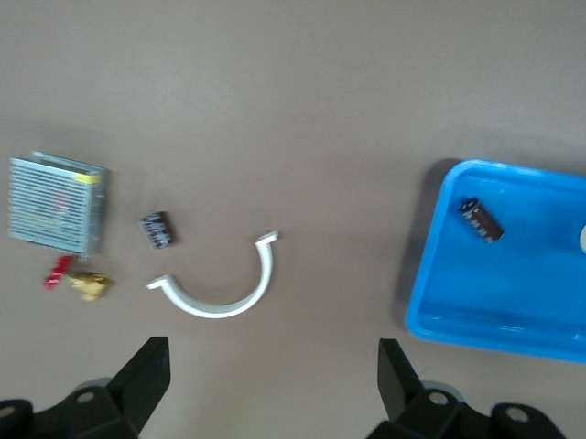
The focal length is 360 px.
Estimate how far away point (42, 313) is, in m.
0.550
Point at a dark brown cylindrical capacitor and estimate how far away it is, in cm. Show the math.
Position in the image: (472, 210)
Edges: (464, 201), (496, 239)
Size in the image = sqrt((496 - 464)^2 + (239 - 201)^2) = 50 px
Actual size ≈ 6.6 cm
Depth = focal length * actual size / size in the image = 360 * 6.6 / 50 = 47.5 cm
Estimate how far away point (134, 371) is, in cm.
12.0
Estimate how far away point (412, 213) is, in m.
0.498
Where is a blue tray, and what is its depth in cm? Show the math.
Position in the image: (509, 294)
Edges: (494, 349), (523, 167)
Size in the image = sqrt((523 - 494)^2 + (349 - 167)^2) = 184 px
Actual size ≈ 26.3 cm
Depth = focal length * actual size / size in the image = 360 * 26.3 / 184 = 51.5 cm
